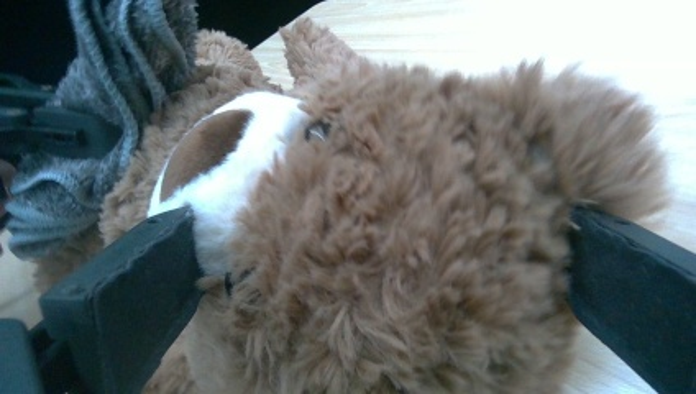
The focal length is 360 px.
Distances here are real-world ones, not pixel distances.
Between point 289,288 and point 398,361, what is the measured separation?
28mm

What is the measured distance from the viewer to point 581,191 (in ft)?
0.263

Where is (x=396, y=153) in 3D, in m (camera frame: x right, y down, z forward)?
(0.011, -0.010, 0.080)

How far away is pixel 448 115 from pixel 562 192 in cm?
3.1

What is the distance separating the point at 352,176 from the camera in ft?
0.264

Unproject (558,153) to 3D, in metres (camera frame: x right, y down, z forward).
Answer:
(0.047, -0.010, 0.079)

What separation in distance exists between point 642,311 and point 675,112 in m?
0.188

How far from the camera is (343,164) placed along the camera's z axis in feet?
0.269

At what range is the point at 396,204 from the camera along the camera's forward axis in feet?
0.257

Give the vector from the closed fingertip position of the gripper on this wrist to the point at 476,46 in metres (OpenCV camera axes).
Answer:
(0.107, -0.141, 0.206)

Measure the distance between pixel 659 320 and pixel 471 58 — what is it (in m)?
0.288

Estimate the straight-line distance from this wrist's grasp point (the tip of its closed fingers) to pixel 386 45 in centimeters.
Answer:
33.5

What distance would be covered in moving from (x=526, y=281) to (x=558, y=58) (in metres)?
0.253

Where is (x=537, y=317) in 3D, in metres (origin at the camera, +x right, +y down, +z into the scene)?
(0.042, 0.027, 0.079)

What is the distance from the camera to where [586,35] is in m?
0.271

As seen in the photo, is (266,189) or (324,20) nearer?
(266,189)

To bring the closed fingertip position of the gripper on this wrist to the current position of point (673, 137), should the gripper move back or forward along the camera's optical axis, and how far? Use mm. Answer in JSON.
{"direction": "forward", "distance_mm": 70}

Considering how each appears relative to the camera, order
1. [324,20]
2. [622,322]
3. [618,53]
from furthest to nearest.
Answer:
[324,20] → [618,53] → [622,322]

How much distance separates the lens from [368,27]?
1.508 ft

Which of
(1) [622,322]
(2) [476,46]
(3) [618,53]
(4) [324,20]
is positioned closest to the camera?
(1) [622,322]

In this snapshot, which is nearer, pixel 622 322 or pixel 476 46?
pixel 622 322

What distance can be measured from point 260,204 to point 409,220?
3.5 centimetres

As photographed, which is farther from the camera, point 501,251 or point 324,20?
point 324,20

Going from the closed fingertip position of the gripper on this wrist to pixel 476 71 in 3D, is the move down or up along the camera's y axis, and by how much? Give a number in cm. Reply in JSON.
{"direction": "up", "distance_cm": 10.9}

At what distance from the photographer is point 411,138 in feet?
0.263

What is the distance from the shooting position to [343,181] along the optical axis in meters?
0.081

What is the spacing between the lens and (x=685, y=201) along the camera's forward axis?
158 mm
